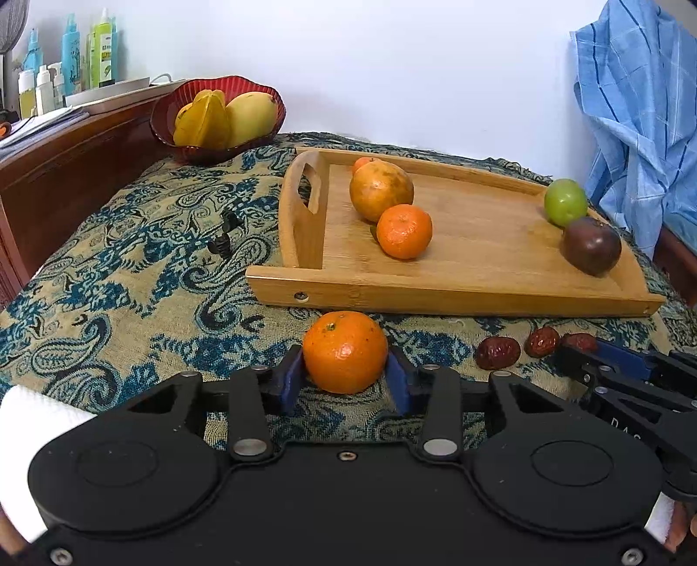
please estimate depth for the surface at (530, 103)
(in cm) 58.7
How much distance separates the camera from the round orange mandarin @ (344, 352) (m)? 0.133
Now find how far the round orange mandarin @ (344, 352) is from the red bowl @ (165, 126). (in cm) 45.8
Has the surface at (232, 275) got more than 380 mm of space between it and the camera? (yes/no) no
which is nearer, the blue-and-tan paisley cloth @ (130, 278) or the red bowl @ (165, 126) blue-and-tan paisley cloth
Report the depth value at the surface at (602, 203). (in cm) 56.2
